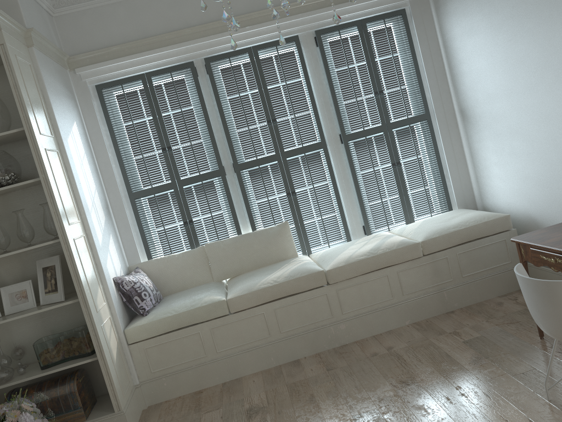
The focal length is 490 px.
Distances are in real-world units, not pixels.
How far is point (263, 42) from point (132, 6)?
115 centimetres

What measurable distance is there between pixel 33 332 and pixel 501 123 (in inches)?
152

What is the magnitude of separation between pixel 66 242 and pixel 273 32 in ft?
8.27

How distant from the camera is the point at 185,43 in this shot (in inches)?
166

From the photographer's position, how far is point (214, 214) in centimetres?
447

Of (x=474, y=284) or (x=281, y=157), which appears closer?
(x=474, y=284)

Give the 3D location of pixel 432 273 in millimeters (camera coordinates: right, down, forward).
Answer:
(1194, 492, 3844)

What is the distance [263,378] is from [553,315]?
6.95 ft

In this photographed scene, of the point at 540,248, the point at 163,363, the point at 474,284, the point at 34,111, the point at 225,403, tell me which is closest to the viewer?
the point at 540,248

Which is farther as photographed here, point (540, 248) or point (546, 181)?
point (546, 181)

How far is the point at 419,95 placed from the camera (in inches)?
180

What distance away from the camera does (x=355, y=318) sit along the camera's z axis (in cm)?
379

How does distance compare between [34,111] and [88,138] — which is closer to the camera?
[34,111]

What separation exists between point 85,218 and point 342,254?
1.97 m

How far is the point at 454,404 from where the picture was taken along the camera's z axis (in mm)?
2613

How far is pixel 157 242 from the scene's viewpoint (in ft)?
14.2

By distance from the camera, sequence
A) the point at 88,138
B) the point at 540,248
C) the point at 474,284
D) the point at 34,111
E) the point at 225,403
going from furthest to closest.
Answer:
the point at 88,138
the point at 474,284
the point at 225,403
the point at 34,111
the point at 540,248

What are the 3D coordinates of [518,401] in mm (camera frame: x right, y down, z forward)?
(1214, 973, 2490)

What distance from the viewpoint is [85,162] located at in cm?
386

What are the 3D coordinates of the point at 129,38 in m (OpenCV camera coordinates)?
(-1.31, -1.49, 4.19)

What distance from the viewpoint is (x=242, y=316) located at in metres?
3.69

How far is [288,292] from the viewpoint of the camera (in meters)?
3.71

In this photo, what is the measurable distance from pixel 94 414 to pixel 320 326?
1698mm
